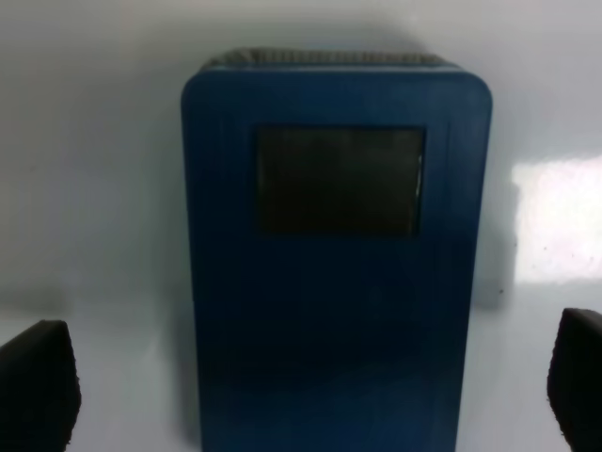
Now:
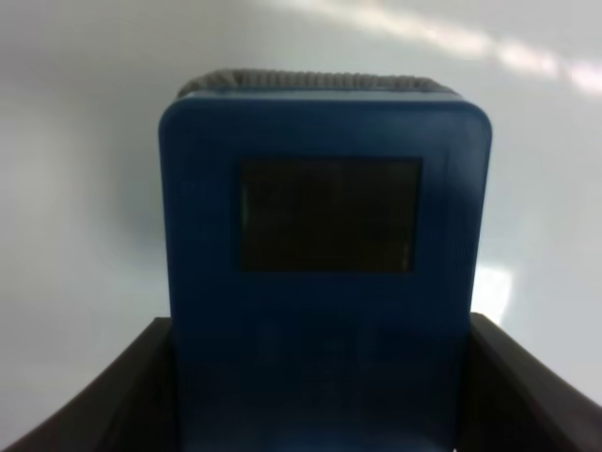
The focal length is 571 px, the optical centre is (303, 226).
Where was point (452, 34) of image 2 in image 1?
out of view
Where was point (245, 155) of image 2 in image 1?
moved
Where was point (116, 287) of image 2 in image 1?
out of view
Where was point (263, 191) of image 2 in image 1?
moved
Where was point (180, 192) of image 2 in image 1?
moved
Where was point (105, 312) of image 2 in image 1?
out of view
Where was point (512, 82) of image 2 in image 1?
out of view
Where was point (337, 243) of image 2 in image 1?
moved
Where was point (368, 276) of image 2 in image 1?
moved
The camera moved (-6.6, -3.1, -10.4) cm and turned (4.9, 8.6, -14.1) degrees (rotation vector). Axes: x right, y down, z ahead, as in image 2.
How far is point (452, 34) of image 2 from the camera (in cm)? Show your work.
Match in image 1: out of view, so can't triangulate
Depth: about 21.7 cm
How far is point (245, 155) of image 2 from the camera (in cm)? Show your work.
Match in image 1: it moved, so can't triangulate
Depth: about 9.4 cm
